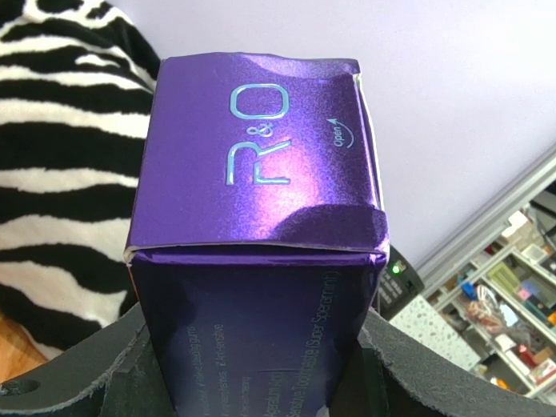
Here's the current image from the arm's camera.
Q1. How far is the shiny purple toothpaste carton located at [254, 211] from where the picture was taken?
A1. 3.4 inches.

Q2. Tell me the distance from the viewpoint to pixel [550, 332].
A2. 167.0 inches.

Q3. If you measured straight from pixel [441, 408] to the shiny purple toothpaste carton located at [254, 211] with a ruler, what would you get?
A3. 1.6 inches.

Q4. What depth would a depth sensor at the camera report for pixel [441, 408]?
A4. 2.5 inches.

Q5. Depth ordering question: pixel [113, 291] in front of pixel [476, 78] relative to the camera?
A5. Yes.

